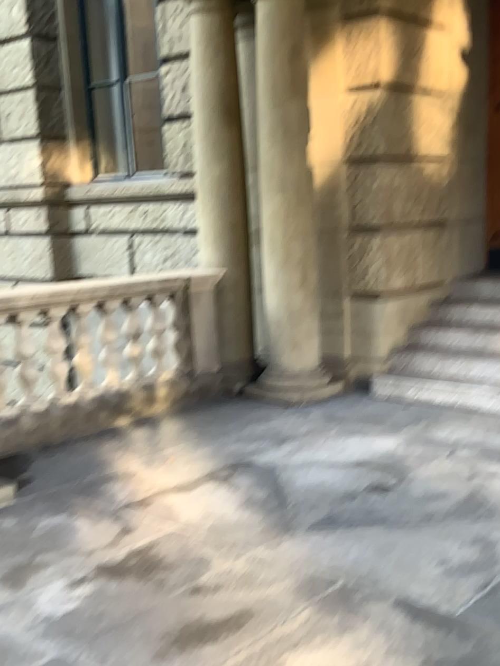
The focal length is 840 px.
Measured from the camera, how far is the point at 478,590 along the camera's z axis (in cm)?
308

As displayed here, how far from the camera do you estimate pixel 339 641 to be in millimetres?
2764

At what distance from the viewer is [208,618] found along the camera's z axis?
2989mm

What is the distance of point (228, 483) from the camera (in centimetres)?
444

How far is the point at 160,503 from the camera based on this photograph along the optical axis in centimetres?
421

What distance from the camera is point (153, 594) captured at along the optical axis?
10.5 feet

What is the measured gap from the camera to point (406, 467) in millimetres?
4484

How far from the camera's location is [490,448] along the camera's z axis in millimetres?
4712
